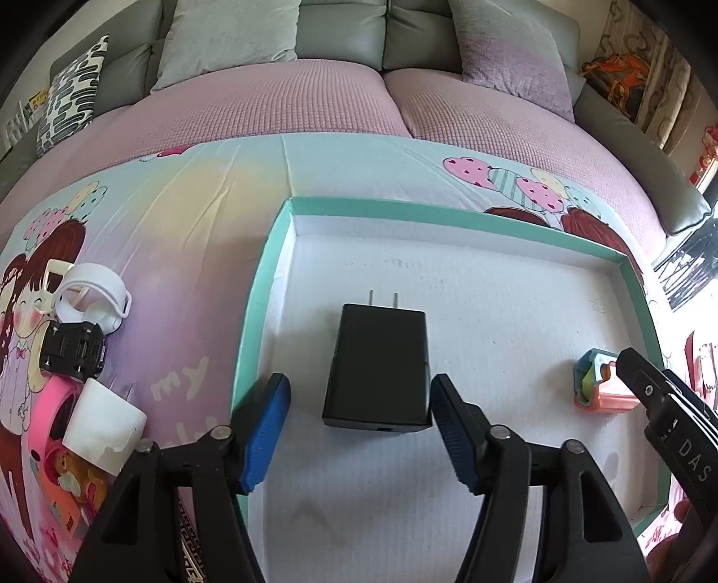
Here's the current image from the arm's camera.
Q: What distance separates pixel (445,263) from the camera?
A: 6.5 inches
B: 4.0 inches
C: 17.2 inches
D: 10.6 inches
A: A
Q: how far is it pixel (216,323) to pixel (445,263)
A: 1.7 inches
B: 3.1 inches
C: 5.6 inches
A: C
Q: please estimate depth for pixel (216,323)
A: 8.9 inches
B: 2.2 inches
C: 3.5 inches
D: 5.6 inches
A: D
Q: Find the distance between pixel (318,267) and pixel (409,402).
A: 1.4 inches
B: 3.7 inches
C: 2.3 inches
A: B
Q: Which one is deeper in the image, pixel (409,402) or pixel (196,215)?
A: pixel (196,215)
B: pixel (409,402)
A: A
Q: I'm trying to tell which is farther from the camera, pixel (246,213) or pixel (431,87).
A: pixel (246,213)
B: pixel (431,87)
A: B
Q: How far into the scene is pixel (318,267), counting from the camera?
A: 9.9 inches
B: 2.5 inches
C: 6.2 inches
D: 3.9 inches
A: C
